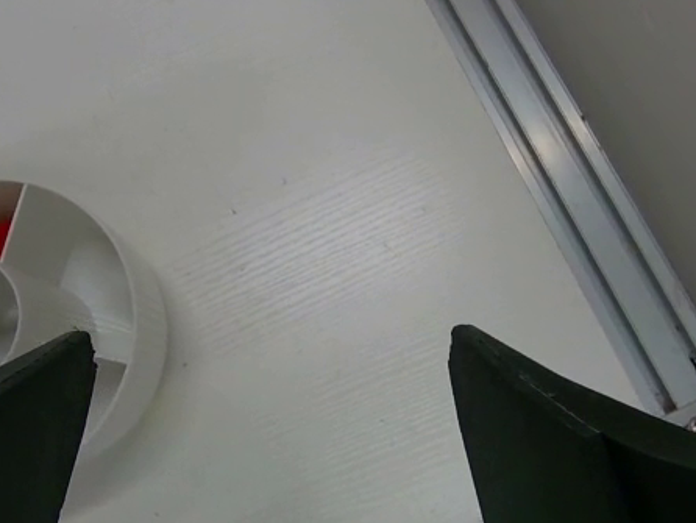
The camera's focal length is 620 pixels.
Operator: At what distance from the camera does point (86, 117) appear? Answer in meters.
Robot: 0.395
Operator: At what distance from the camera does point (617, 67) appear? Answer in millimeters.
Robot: 411
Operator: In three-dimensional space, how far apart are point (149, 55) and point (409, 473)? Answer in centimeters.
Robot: 31.7
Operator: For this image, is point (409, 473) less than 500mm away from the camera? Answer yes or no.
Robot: Yes
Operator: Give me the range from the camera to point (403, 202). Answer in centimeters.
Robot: 39.6
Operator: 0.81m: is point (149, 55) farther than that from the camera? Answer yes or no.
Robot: No
